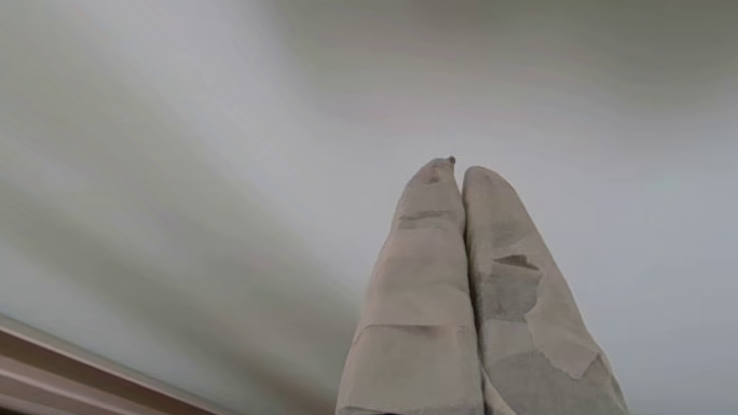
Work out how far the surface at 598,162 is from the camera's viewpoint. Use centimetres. 22.6 centimeters
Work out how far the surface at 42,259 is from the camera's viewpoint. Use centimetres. 36.4 centimeters
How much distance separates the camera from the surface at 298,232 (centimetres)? 30.1 centimeters
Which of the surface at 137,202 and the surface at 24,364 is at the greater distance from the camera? the surface at 24,364
